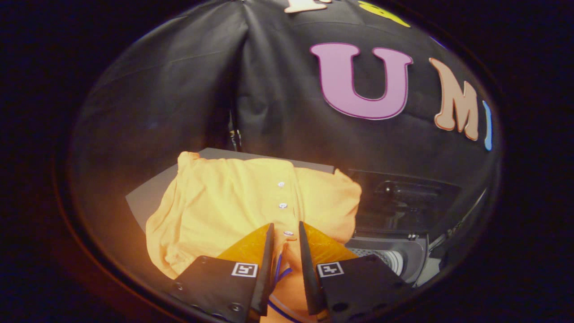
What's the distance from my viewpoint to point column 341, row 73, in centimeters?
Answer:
Roughly 31.6 cm from the viewpoint.
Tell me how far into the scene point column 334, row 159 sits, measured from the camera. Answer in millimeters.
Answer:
Approximately 500 mm.
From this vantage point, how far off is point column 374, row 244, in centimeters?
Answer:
Around 30.9 cm.
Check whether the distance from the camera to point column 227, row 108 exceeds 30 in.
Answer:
no
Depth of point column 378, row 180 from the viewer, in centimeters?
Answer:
I'd estimate 46.7 cm.
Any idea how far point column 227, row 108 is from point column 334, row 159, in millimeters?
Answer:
I'd say 410 mm.
